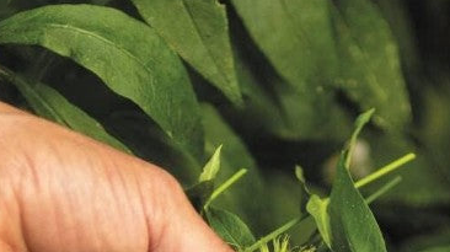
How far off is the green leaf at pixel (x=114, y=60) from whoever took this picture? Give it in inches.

About 25.7 in from the camera.

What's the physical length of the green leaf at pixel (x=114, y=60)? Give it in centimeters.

Somewhere around 8.2 cm.

